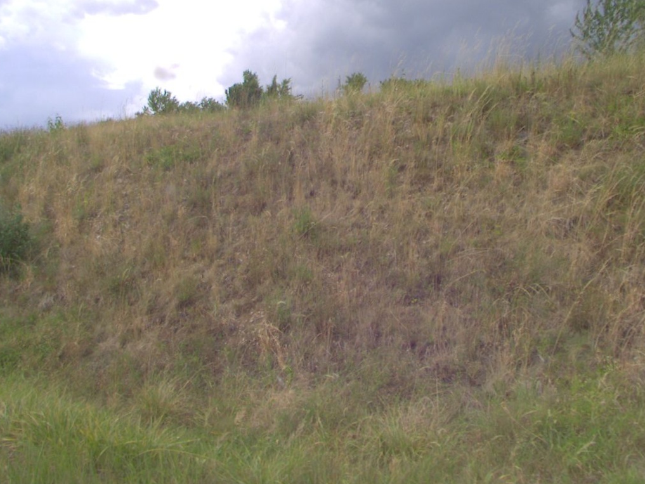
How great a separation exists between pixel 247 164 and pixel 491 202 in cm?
409

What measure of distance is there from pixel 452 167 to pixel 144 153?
645 cm

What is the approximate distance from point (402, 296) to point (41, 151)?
10.7 metres

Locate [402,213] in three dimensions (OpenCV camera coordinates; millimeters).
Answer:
(964, -332, 7516)

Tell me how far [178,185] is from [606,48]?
7.27 metres

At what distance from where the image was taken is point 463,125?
8.62 metres

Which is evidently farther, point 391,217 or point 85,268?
point 85,268

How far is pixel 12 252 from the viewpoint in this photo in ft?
32.6

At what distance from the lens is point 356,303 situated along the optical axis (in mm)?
6593

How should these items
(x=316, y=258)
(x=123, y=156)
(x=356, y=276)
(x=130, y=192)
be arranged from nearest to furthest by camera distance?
(x=356, y=276)
(x=316, y=258)
(x=130, y=192)
(x=123, y=156)

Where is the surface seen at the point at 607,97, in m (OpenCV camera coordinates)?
(3.77, -1.84, 8.19)

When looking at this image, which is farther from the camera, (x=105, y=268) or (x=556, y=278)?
(x=105, y=268)

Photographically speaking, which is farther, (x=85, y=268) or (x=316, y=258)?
(x=85, y=268)

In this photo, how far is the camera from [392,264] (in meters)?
6.98

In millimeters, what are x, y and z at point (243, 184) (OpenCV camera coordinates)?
(-1223, -861, 9551)

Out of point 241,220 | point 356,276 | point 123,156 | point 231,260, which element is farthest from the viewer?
point 123,156

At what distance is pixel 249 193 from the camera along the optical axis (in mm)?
9211

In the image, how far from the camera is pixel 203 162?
10706 mm

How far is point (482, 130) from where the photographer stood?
8.36 m

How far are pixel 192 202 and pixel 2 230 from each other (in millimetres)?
3051

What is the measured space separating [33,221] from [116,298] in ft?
12.5

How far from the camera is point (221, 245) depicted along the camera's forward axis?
27.6 feet

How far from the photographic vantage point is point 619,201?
257 inches
